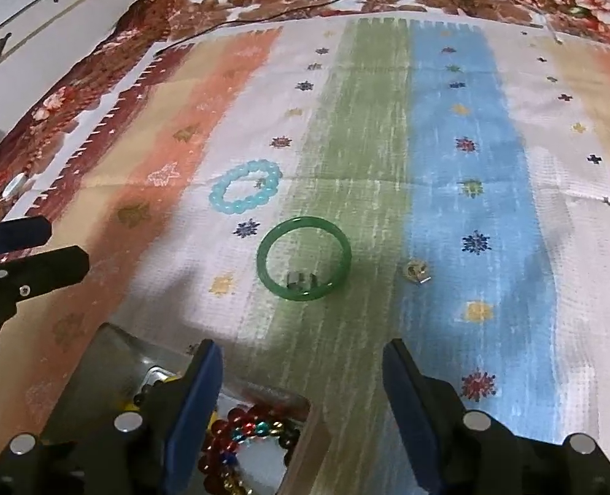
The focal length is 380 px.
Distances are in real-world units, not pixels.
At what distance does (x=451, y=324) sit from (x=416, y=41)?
0.449 metres

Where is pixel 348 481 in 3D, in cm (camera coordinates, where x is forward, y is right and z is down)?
(18.9, 2.6, 13.6)

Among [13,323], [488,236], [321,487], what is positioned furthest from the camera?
[13,323]

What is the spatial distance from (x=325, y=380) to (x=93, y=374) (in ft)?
0.496

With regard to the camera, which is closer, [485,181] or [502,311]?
[502,311]

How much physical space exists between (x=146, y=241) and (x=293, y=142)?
182mm

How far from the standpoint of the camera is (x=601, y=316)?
0.210 m

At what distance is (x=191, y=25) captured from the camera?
722 mm

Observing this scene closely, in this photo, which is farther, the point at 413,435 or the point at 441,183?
the point at 441,183

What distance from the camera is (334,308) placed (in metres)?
0.266

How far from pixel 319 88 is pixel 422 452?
0.449 meters

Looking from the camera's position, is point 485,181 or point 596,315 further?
point 485,181

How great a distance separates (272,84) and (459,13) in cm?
39.3

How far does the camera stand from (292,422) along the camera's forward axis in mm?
210

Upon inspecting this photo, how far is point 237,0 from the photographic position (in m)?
0.742

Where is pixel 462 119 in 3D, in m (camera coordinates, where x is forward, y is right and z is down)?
(0.365, 0.169, -0.139)

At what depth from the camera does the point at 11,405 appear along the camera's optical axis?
0.243 meters

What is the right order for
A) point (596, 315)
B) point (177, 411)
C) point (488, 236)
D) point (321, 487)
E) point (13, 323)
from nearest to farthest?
point (177, 411) < point (321, 487) < point (596, 315) < point (488, 236) < point (13, 323)

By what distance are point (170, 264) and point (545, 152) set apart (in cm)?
37.4

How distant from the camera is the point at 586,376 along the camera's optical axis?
0.605 feet

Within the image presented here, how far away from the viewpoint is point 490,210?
0.287m

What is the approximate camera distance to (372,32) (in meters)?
0.530

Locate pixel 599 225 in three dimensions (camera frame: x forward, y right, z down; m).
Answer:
(0.253, 0.254, -0.021)
